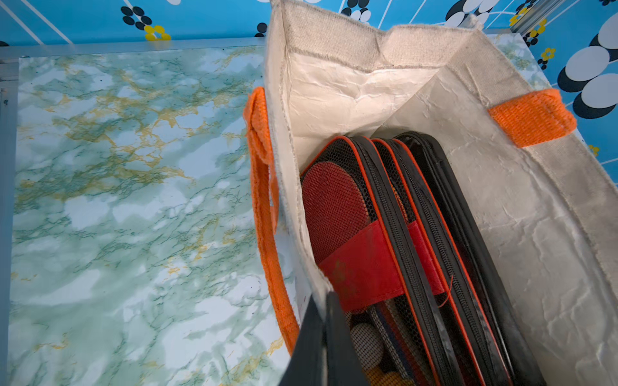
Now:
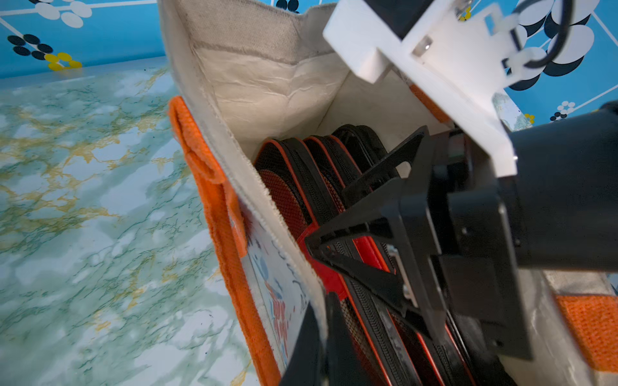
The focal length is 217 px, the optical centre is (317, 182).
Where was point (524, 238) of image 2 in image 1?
moved
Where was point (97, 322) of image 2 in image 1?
[170, 266]
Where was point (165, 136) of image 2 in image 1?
[235, 113]
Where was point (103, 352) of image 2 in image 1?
[173, 292]
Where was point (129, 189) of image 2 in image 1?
[202, 156]
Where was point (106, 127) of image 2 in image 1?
[188, 97]
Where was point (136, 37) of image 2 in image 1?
[220, 18]
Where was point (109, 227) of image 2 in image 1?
[185, 187]
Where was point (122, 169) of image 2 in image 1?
[198, 138]
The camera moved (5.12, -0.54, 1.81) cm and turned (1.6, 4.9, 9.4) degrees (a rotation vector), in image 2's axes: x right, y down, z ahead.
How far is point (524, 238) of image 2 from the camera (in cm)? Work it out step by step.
Same point in image 1: it moved, so can't triangulate
Depth by eye ≈ 7.9 cm
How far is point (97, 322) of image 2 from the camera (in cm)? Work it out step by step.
Same point in image 1: (170, 266)
Lens distortion: small, but non-square pixels can throw off triangulation
Depth by eye ≈ 23.9 cm
